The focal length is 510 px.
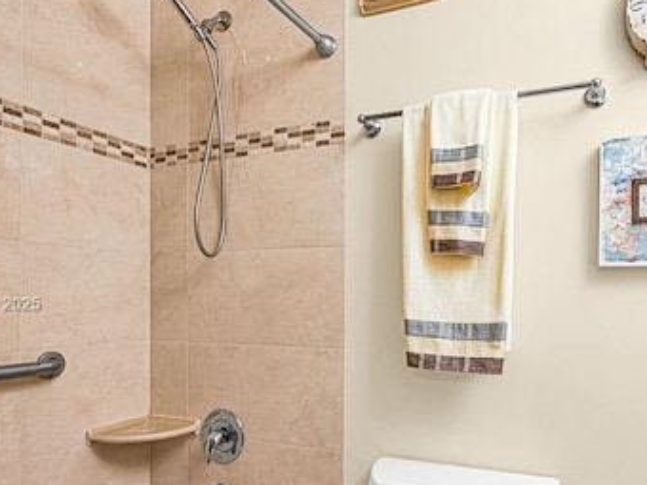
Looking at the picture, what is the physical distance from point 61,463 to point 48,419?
14 centimetres

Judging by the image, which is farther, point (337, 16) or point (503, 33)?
point (337, 16)

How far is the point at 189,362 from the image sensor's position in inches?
67.4

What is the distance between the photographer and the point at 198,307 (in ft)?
5.59

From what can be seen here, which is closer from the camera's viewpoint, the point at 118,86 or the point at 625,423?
the point at 625,423

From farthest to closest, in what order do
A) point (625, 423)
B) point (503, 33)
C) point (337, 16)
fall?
point (337, 16)
point (503, 33)
point (625, 423)

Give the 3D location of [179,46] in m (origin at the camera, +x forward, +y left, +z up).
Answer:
(1.85, 0.45, 0.62)

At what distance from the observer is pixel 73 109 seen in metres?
1.67

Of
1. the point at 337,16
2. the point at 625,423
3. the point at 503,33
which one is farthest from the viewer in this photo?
the point at 337,16

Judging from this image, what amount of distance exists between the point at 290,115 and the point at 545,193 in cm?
78

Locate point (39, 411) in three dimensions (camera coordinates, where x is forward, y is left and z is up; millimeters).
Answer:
(1497, 767, -476)

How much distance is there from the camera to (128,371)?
174 centimetres

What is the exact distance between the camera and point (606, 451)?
3.51ft

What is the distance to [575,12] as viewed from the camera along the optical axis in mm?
1219

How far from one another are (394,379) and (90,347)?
3.06 feet

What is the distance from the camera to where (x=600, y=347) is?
110cm

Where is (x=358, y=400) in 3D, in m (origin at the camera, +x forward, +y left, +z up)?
(1.40, -0.10, -0.45)

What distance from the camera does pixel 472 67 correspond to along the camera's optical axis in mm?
1337

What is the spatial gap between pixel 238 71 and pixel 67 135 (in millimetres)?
524

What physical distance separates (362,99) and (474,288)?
63cm

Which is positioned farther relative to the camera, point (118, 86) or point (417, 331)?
point (118, 86)

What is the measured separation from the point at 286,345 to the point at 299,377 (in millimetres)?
104

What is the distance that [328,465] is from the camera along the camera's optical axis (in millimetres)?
1423
